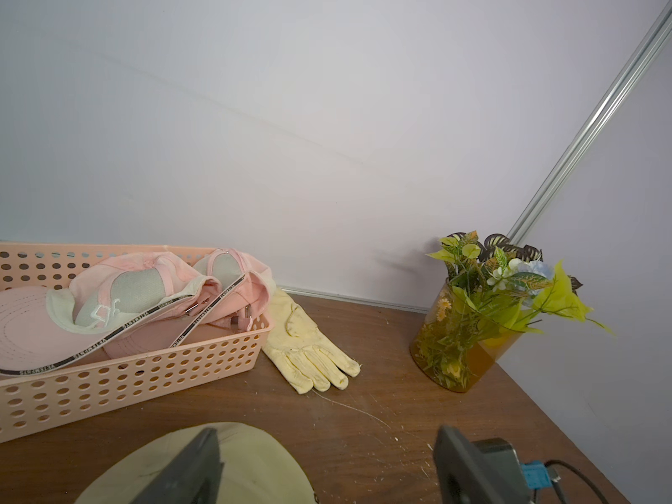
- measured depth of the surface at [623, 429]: 0.537 m
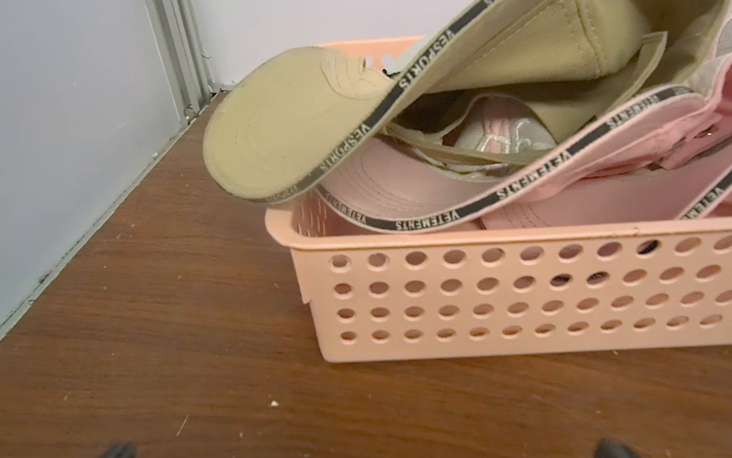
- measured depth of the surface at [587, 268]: 0.185 m
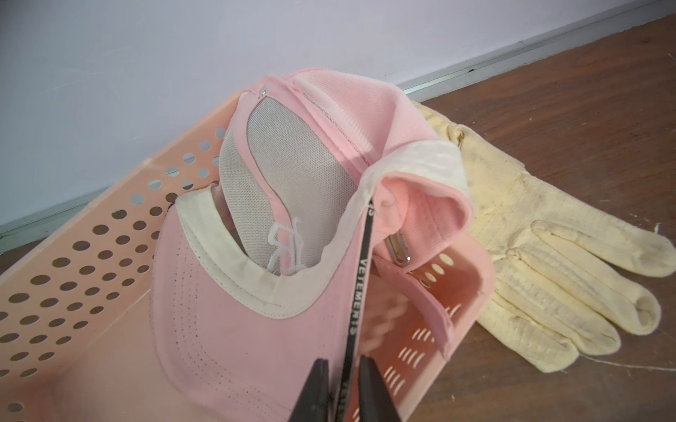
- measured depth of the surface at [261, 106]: 0.168 m
